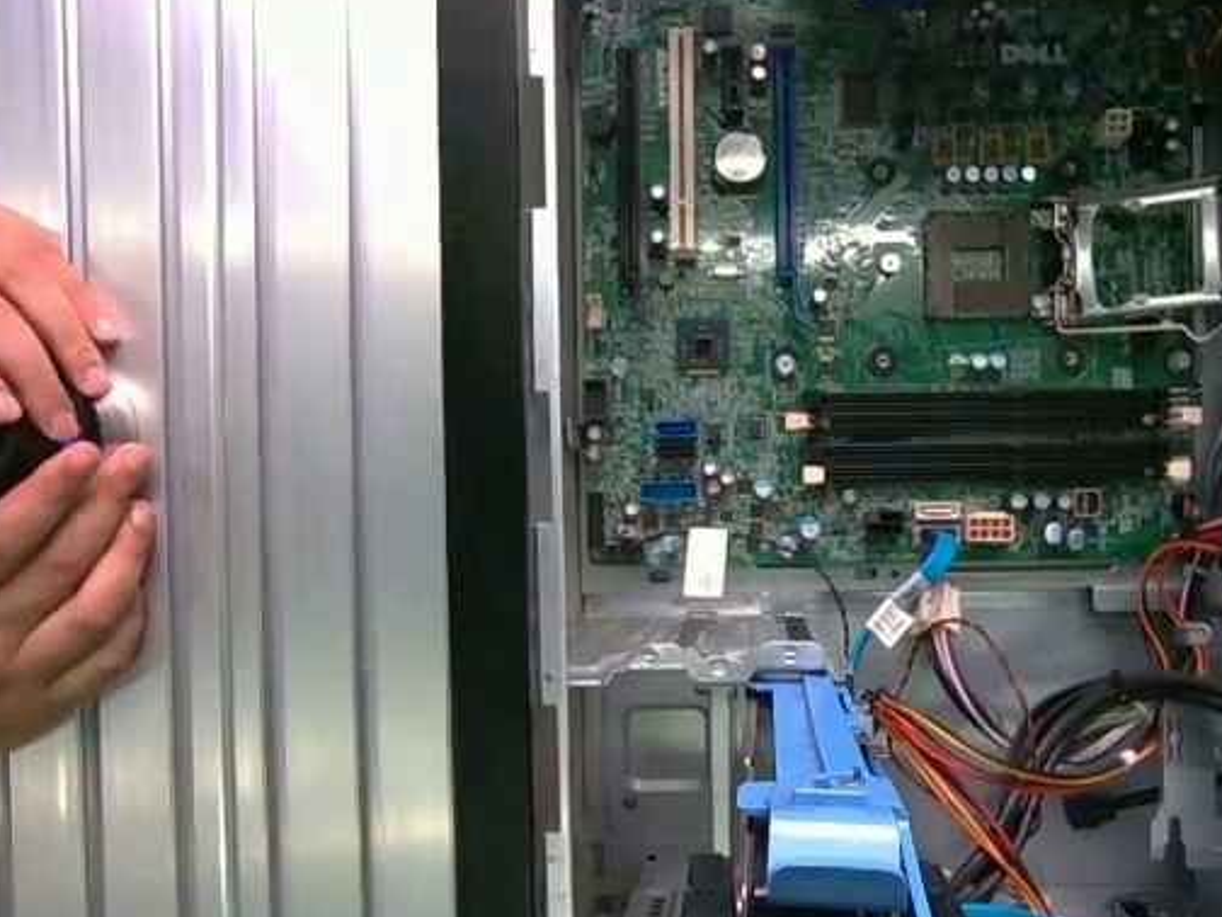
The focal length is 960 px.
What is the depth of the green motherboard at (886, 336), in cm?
38.5
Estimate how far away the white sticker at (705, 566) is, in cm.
32.9
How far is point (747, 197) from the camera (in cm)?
38.3
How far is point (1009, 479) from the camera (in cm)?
38.1
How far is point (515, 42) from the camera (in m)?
0.225
